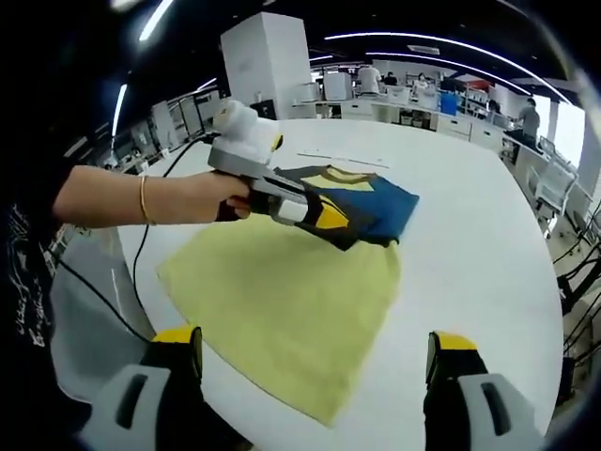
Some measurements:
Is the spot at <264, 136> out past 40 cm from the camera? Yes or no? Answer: No
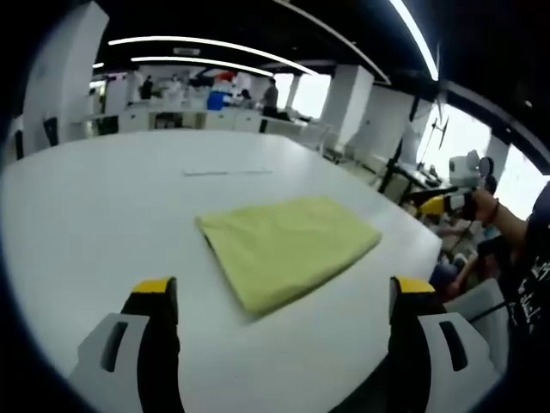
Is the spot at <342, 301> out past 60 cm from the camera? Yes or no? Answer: No
